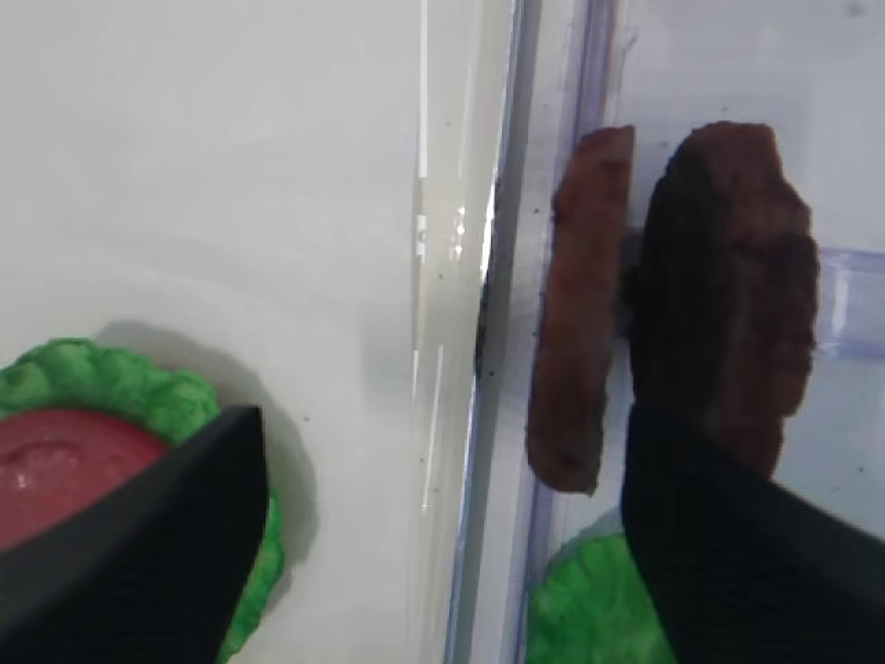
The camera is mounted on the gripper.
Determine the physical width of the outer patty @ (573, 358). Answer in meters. Approx. 0.013 meters
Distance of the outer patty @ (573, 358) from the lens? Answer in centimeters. Approx. 12.8 centimeters
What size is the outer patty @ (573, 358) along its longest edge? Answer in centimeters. Approx. 8.0 centimeters
